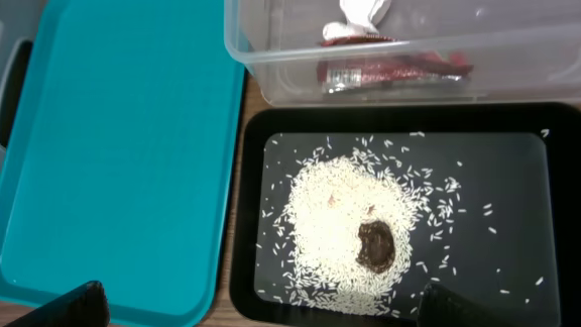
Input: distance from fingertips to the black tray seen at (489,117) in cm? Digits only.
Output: 28.6
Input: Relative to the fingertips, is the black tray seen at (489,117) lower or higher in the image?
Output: higher
